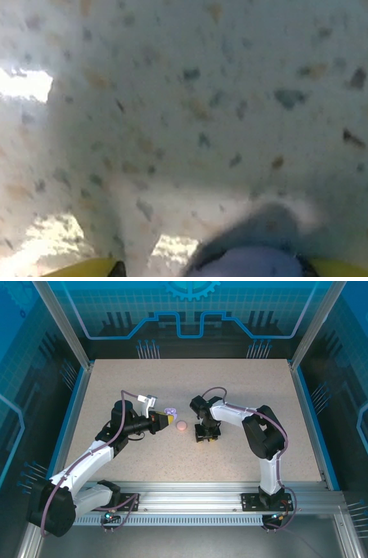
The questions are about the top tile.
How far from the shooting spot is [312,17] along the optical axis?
66 mm

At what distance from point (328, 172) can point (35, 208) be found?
5.2 centimetres

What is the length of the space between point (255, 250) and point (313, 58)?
3.7cm

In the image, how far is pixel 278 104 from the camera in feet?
0.24

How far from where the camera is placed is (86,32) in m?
0.07

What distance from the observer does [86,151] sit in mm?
84

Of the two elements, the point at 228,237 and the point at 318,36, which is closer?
the point at 318,36

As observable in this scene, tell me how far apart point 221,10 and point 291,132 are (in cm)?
2.2

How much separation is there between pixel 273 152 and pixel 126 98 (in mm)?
24

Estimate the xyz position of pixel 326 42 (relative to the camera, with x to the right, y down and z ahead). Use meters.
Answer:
(0.020, -0.013, 0.068)

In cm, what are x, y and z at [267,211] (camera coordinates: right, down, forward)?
(1.4, 1.2, 8.6)

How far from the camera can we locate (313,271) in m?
0.08

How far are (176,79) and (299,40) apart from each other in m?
0.02

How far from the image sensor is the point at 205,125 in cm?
7.8

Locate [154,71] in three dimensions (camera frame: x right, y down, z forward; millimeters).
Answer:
(-4, -10, 74)

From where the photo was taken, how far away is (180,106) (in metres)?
0.08

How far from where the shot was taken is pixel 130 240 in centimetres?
9.4

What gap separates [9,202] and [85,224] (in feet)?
0.05

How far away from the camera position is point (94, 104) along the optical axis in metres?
0.08
